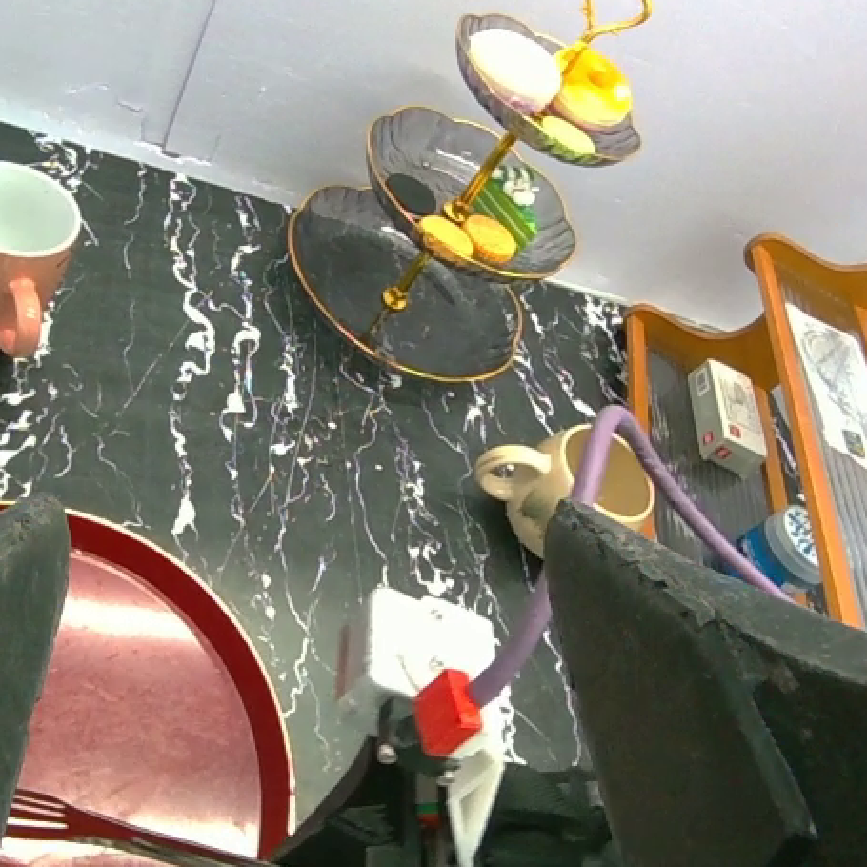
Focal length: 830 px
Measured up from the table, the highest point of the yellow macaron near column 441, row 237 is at 5.2 in.
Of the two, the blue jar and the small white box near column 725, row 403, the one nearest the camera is the blue jar.
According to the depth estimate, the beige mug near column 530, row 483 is 24.3 in from the camera.
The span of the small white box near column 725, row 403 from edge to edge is 2.6 in.
